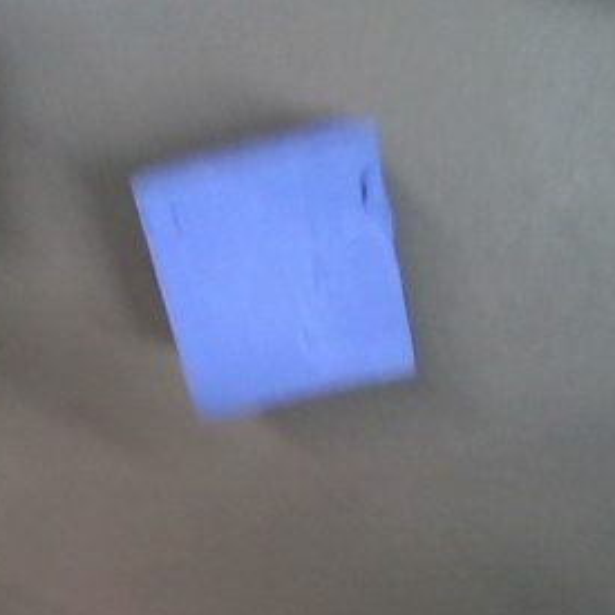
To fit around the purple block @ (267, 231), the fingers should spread 5.7 cm.
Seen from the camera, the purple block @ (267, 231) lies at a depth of 21.0 cm.
